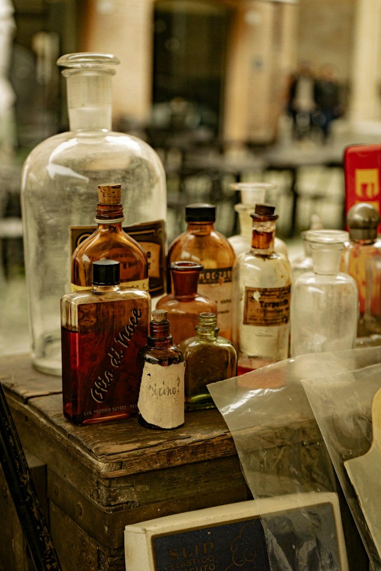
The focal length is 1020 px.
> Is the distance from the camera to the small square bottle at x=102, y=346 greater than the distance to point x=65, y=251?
No
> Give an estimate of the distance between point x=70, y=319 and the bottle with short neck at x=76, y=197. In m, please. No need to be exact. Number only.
0.17
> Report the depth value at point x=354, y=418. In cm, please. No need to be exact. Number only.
88
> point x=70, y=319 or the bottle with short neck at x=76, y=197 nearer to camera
point x=70, y=319
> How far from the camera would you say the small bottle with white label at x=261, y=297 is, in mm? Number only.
909
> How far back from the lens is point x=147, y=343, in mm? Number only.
830
